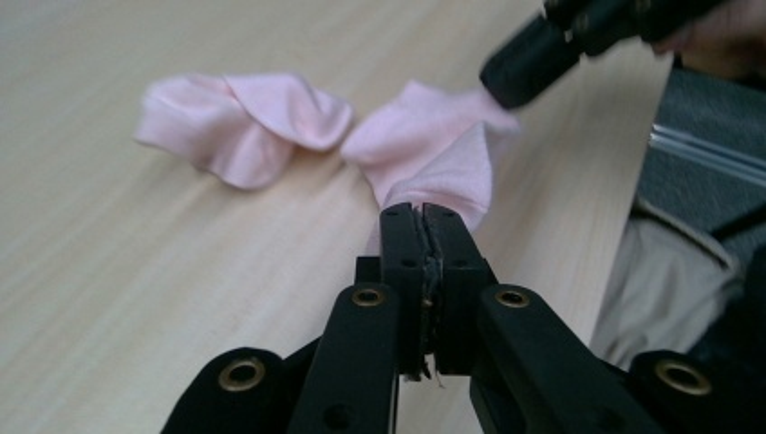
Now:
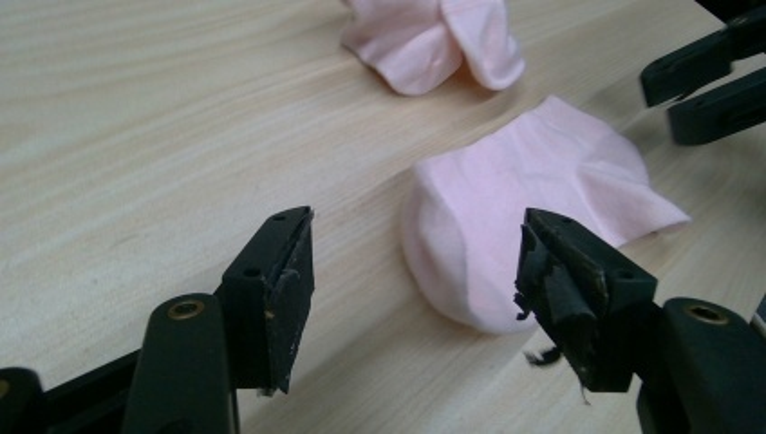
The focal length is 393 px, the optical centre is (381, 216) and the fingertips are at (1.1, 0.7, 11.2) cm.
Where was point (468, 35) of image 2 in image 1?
[277, 123]
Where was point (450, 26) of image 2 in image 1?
[261, 122]
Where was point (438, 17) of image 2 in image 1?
[249, 117]
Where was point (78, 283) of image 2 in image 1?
out of view
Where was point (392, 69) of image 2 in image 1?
[235, 176]
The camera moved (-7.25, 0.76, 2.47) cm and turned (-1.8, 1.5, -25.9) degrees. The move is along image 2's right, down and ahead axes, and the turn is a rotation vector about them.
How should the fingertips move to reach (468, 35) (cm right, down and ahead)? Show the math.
Same point in image 1: (277, 123)
Lens distortion: small
With the camera's turn undone = (277, 123) rotated by (1.8, -1.5, 25.9) degrees = (320, 71)
Parallax in x = 320 − 468 = -148 px
Pixels from centre = 320 − 381 = -61 px
Depth = (focal length × move right − pixels from centre × move ahead) / parallax = (393 × (-7.25) − (-61) × 2.47) / (-148) = (-2849.25 − (-150.67)) / (-148) = -2698.58 / (-148) = 18.2 cm
Right of the camera = (x − centre x) × depth / focal length = (468 − 381) × 18.2 / 393 = 4.0 cm
Down from the camera = (y − centre y) × depth / focal length = (35 − 216) × 18.2 / 393 = -8.4 cm
Offset = (right, down, depth) − fingertips = (4.0, -8.4, 18.2) − (1.1, 0.7, 11.2) = (2.9, -9.1, 7.0) cm
Would the fingertips close on that exact spot? no
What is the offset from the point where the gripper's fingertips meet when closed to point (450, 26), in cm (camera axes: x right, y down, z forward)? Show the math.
Same point in image 1: (261, 122)
Lens distortion: small
With the camera's turn undone = (261, 122) rotated by (1.8, -1.5, 25.9) degrees = (306, 62)
Parallax in x = 306 − 450 = -144 px
Pixels from centre = 306 − 381 = -75 px
Depth = (focal length × move right − pixels from centre × move ahead) / parallax = (393 × (-7.25) − (-75) × 2.47) / (-144) = (-2849.25 − (-185.25)) / (-144) = -2664 / (-144) = 18.5 cm
Right of the camera = (x − centre x) × depth / focal length = (450 − 381) × 18.5 / 393 = 3.2 cm
Down from the camera = (y − centre y) × depth / focal length = (26 − 216) × 18.5 / 393 = -8.9 cm
Offset = (right, down, depth) − fingertips = (3.2, -8.9, 18.5) − (1.1, 0.7, 11.2) = (2.1, -9.6, 7.3) cm
Would the fingertips close on that exact spot? no
